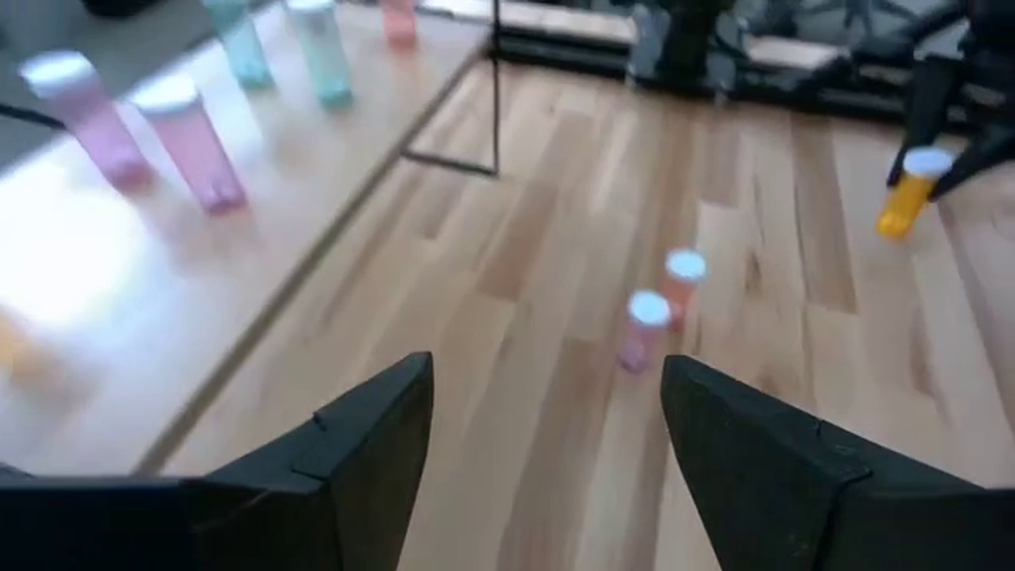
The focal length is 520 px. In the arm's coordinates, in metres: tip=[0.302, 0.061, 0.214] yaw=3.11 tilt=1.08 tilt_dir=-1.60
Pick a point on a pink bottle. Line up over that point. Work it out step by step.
Pink bottle: pixel (57, 72)
Where the gripper would land: below the image
Gap right in the image ≈ -0.221 m
Gap up in the image ≈ 0.171 m
Image right, in the arm's axes = (cos(yaw), sin(yaw)) = (cos(3.11), sin(3.11)) = (-1.000, 0.032)
Image up, in the arm's axes = (-sin(yaw), cos(yaw)) = (-0.032, -1.000)
Move = gap right × image right + gap up × image up = -0.221 × (-1.000, 0.032) + 0.171 × (-0.032, -1.000) = (0.216, -0.178) m
Goal = tip + move = (0.302, 0.061) + (0.216, -0.178) = (0.518, -0.117) m
Length of the move = √(0.216² + (-0.178)²) = 0.280 m
Lined up before the move (within 0.02 m)? 0.280 ≥ 0.02, so no
